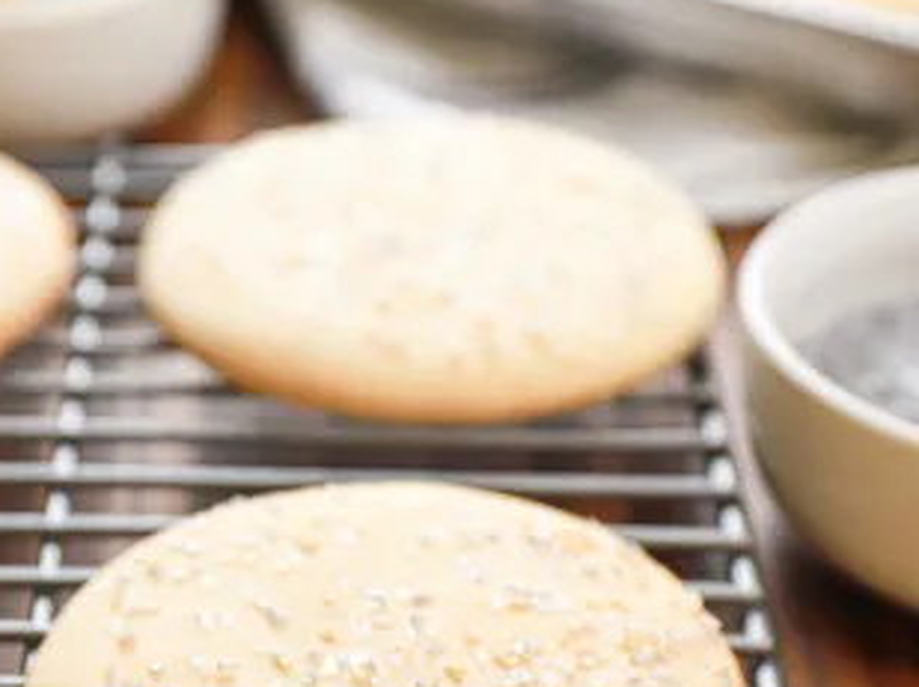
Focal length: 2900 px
how long is the thing, the cookie in background near [432, 269]
Use inches.
3.1 in.
